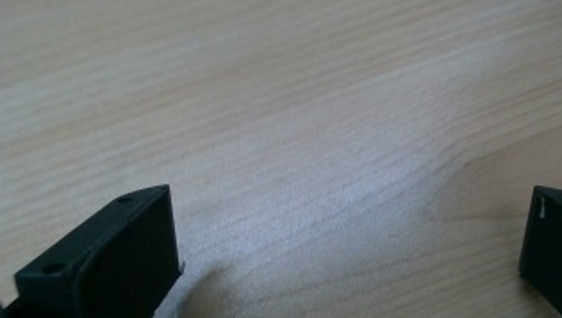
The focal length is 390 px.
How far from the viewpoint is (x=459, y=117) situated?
0.127m

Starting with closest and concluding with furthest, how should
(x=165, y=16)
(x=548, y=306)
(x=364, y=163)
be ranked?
(x=548, y=306) → (x=364, y=163) → (x=165, y=16)

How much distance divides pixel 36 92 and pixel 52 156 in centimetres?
3.3

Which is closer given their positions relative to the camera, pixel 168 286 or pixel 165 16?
pixel 168 286

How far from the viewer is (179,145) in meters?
0.133

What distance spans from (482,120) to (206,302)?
10.4 cm

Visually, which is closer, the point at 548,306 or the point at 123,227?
the point at 123,227

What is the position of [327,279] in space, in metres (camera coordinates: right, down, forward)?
(0.013, 0.033, 0.104)

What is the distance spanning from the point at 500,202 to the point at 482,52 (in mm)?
62

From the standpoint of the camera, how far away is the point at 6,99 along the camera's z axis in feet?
0.500

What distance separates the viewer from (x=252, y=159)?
12.7 cm

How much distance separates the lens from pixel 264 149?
129mm

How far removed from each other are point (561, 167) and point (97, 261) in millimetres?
128

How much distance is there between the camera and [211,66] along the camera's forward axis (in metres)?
0.151

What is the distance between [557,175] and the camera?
11.2 centimetres

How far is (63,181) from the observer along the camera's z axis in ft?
0.427

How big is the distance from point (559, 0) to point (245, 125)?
138 millimetres

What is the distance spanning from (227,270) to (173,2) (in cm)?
12.1

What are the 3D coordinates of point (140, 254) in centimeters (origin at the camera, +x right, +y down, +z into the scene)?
(-2.7, 1.9, 7.7)

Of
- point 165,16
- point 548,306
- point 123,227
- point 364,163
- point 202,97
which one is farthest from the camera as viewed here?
point 165,16

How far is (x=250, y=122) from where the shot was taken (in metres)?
0.135

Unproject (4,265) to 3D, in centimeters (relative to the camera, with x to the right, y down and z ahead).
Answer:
(-8.0, 3.1, 11.7)
